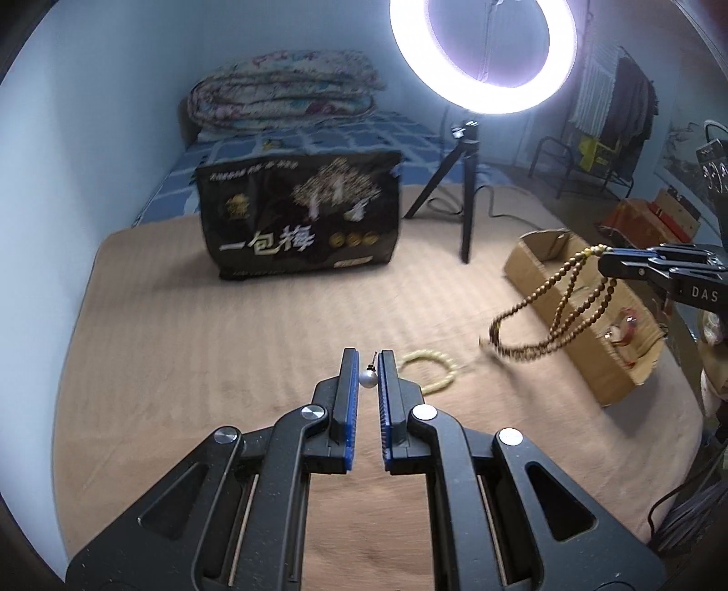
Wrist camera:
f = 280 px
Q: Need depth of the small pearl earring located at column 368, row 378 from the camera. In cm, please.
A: 10.9
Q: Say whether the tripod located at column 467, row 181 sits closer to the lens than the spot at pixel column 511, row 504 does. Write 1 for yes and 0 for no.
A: 0
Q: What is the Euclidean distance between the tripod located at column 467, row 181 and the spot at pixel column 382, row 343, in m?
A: 0.250
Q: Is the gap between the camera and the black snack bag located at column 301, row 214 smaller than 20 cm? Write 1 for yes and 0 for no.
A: 0
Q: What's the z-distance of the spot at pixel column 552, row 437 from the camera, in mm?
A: 207
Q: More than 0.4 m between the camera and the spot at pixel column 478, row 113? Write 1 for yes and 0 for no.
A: 0
